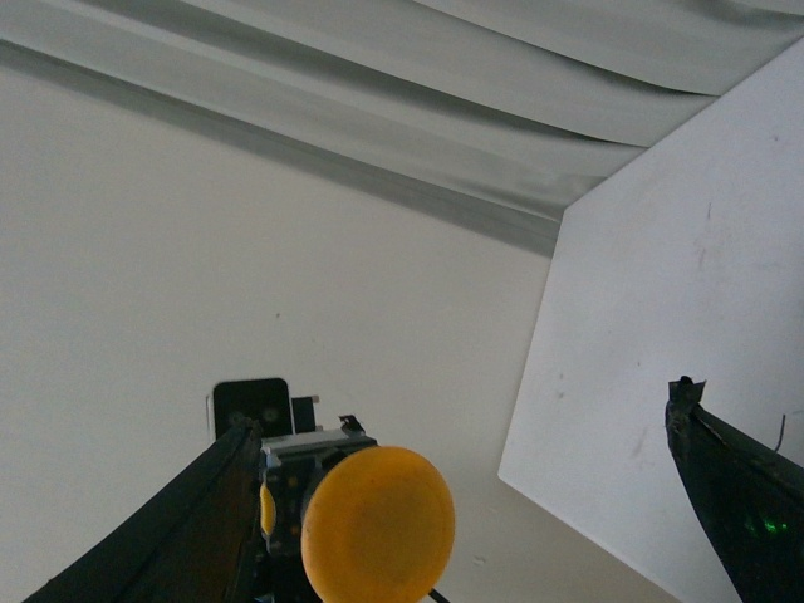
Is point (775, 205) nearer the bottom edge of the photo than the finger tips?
no
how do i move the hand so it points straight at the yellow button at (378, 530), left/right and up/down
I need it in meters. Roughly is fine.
left 0.01 meters / down 0.03 meters
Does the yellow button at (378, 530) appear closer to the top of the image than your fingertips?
no
